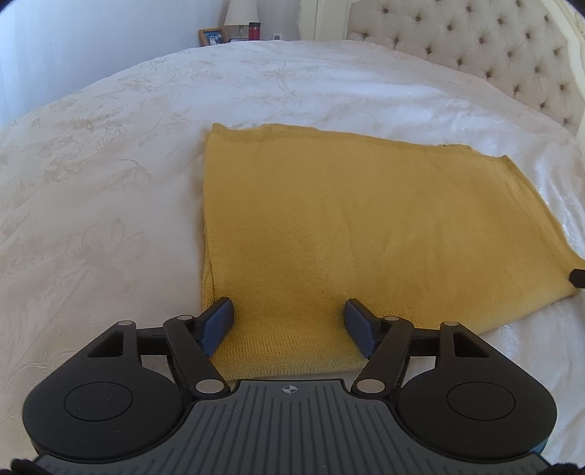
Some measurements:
- What's the distance from my viewpoint to the spot at (319, 232), in m?
- 0.170 metres, roughly.
- Along the viewing direction, how far away is the bed near (109, 182), in m?
- Looks like 0.200 metres.
- From where this photo was taken, how far away is the yellow knit garment near (365, 219), in m?
- 0.183 metres from the camera.
- Can you tell how far the spot at (509, 228) is from the camera, in m?
- It's roughly 0.188 metres from the lens.
- Where along the depth axis is the spot at (224, 125), counting from the camera, in m?
- Depth: 0.272 metres.
